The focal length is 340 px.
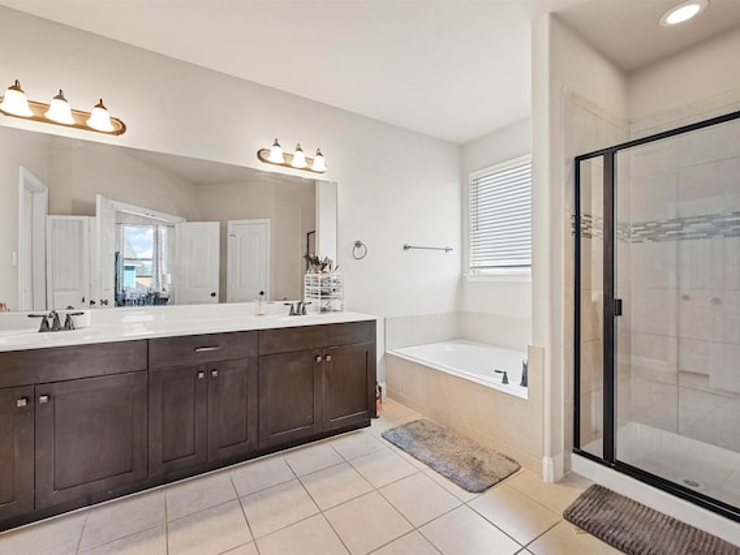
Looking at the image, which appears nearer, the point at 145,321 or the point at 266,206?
the point at 145,321

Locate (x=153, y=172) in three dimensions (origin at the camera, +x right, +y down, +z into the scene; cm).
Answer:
(-145, -70, 222)

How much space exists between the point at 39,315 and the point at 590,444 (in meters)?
3.29

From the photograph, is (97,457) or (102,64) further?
(102,64)

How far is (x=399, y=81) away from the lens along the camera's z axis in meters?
2.56

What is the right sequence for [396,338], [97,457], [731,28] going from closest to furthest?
[97,457]
[731,28]
[396,338]

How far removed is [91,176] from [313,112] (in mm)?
1658

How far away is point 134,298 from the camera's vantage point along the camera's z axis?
2.16 meters

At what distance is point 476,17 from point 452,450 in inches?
105

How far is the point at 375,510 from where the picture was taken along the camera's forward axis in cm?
169

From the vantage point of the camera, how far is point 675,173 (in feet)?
7.11

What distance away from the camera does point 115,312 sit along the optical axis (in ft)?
6.86

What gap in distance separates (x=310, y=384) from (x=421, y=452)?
85cm

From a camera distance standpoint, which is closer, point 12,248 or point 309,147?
point 12,248

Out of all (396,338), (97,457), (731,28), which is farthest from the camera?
(396,338)

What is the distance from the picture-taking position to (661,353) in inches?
88.4

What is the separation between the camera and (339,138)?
117 inches

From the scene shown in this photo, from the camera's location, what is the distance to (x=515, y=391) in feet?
7.09

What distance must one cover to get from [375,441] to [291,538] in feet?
3.20

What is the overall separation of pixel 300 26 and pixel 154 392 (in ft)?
7.34

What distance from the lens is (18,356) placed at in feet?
4.82

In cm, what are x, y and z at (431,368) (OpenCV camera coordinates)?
(50, 74, 275)

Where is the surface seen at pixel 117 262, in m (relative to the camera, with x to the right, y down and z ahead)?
(-1.60, -0.09, 2.10)
